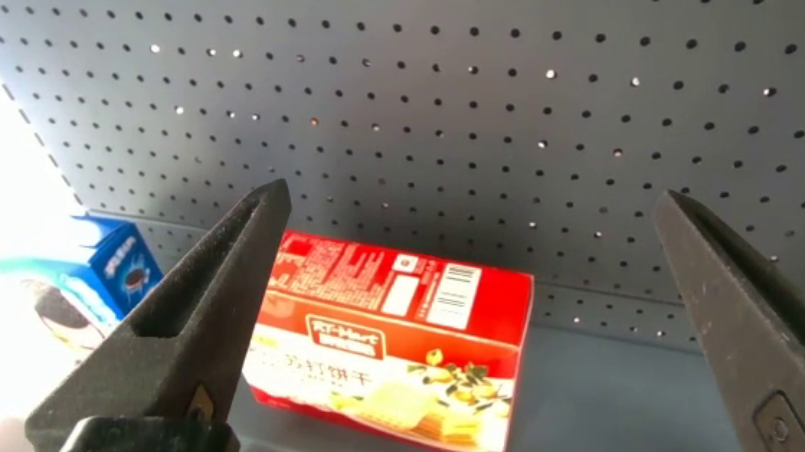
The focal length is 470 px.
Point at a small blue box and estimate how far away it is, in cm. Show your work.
Position in the image: (91, 259)
Endpoints: (63, 296), (108, 219)
Apparent size = √((108 - 63)² + (296 - 219)²) = 89 px
Physical size ≈ 6.4 cm
Distance from the camera = focal length · physical size / apparent size = 470 · 6.4 / 89 = 33.8 cm
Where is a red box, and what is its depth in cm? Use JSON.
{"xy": [385, 356], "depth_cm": 28.6}
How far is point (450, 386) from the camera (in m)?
0.286
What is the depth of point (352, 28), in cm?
31.2
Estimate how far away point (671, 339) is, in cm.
41.5
